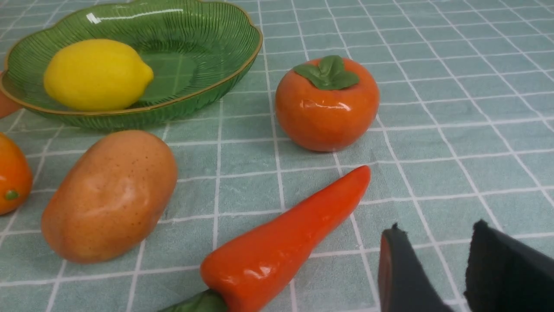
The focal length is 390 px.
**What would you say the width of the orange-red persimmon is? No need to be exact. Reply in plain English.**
About 8 centimeters across.

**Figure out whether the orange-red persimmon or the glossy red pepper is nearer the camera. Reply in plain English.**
The nearer one is the glossy red pepper.

